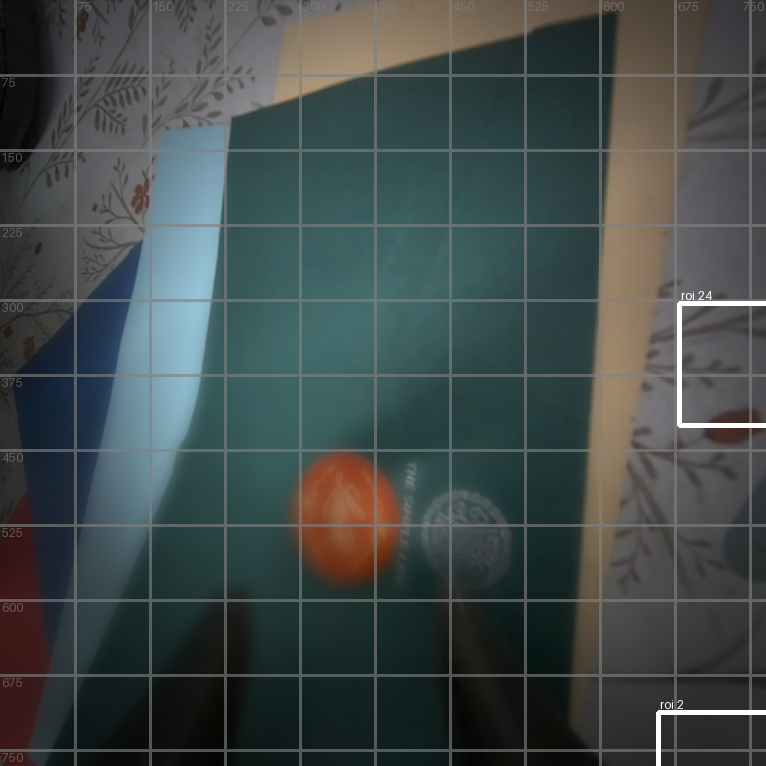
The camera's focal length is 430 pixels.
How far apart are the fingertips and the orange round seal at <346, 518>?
About 2.4 centimeters.
